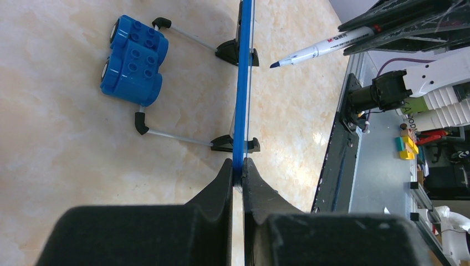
Operator: From this camera angle, which side of the studded blue plastic block at (131, 77) should you search to find the marker at (348, 38): left or right? Answer in JSON.
Robot: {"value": "right"}
Operator: If you edit the photo so the studded blue plastic block at (131, 77) and the marker at (348, 38) trade places, would the marker at (348, 38) then be on the right or left of the studded blue plastic block at (131, 77)? Answer in JSON.
Robot: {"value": "left"}
